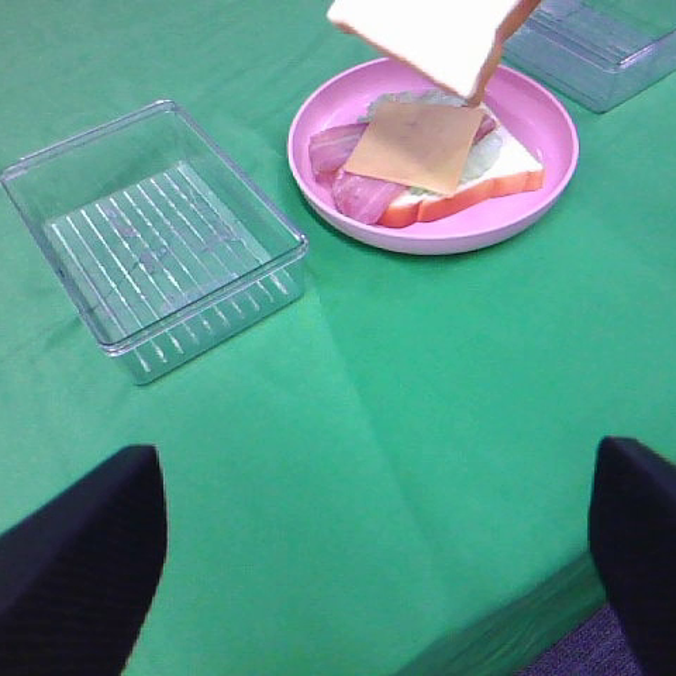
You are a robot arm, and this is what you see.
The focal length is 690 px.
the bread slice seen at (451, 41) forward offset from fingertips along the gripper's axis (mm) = 315
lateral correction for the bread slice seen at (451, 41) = right
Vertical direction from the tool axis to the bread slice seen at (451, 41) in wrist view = up
